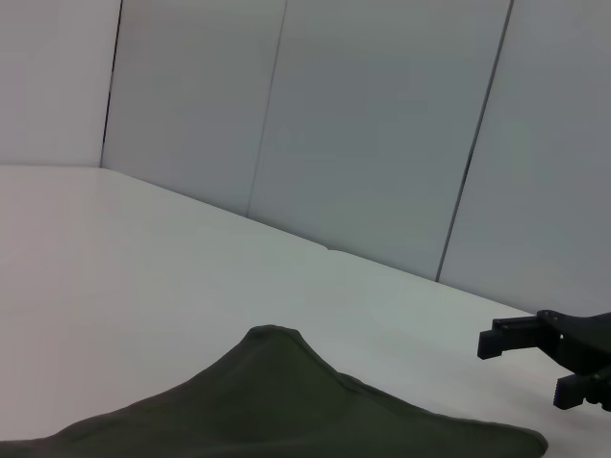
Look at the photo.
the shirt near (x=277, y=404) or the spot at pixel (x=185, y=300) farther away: spot at pixel (x=185, y=300)
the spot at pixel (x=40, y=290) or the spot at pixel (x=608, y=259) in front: spot at pixel (x=40, y=290)
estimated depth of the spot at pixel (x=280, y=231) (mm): 1051
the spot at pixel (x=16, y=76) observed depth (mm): 1054
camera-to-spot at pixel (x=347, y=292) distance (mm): 769
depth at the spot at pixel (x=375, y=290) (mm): 807
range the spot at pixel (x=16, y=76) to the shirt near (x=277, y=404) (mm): 886
